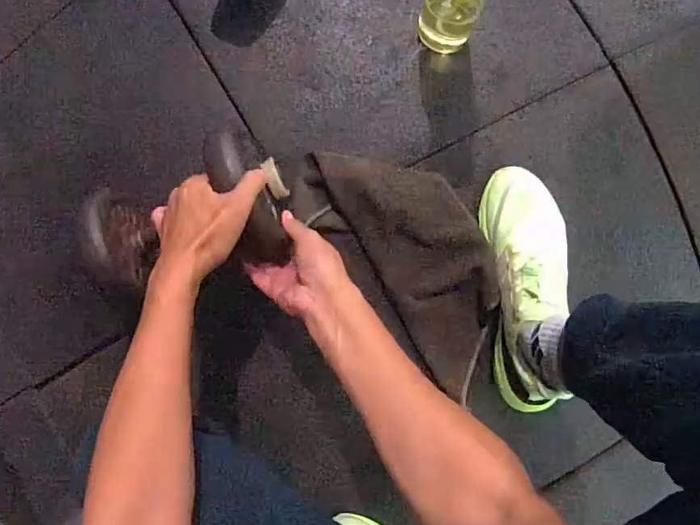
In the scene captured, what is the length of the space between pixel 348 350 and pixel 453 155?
32.2cm

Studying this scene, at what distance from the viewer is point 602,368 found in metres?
0.372

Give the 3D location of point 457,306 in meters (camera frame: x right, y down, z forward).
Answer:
(0.136, 0.053, 0.624)

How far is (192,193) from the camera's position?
46.7cm

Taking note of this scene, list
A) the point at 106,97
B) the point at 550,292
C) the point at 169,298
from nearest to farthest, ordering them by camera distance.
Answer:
the point at 169,298 < the point at 550,292 < the point at 106,97

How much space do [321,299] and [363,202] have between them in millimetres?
194

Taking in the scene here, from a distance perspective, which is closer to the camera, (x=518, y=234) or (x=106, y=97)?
(x=518, y=234)

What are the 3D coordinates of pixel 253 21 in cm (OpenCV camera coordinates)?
(-12.2, -33.2, 61.9)

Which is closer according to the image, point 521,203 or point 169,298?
point 169,298

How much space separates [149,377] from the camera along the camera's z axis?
359 millimetres

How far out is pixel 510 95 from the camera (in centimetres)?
62.1

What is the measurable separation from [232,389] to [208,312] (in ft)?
0.381

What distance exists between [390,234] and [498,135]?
0.201 metres

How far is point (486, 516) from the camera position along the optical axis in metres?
0.311

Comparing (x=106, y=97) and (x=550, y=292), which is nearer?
(x=550, y=292)

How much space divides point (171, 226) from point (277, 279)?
12.6 cm

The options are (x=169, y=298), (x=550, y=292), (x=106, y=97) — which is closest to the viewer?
(x=169, y=298)

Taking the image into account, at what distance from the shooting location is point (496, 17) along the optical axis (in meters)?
0.611

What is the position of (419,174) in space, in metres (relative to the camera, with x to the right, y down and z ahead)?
(0.088, -0.111, 0.623)

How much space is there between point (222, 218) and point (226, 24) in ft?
1.118

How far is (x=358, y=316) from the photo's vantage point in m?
0.445

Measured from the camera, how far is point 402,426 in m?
0.363

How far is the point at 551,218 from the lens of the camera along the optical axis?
58.4 cm
